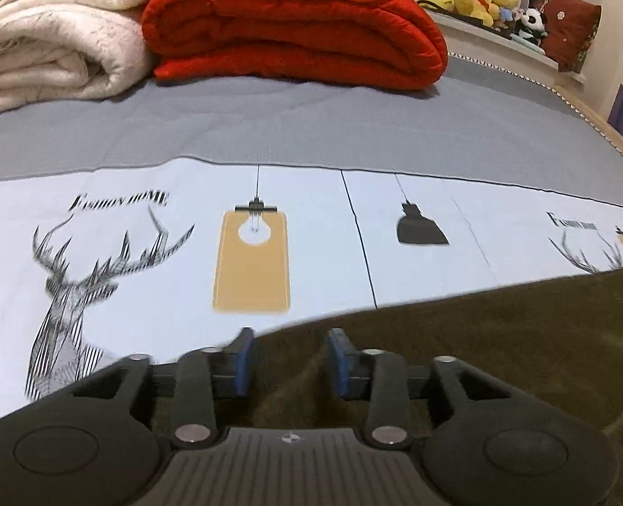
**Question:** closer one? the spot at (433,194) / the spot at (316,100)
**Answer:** the spot at (433,194)

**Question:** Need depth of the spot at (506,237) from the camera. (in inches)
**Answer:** approximately 13.8 in

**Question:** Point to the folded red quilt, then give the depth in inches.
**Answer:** (294,23), 19.3 in

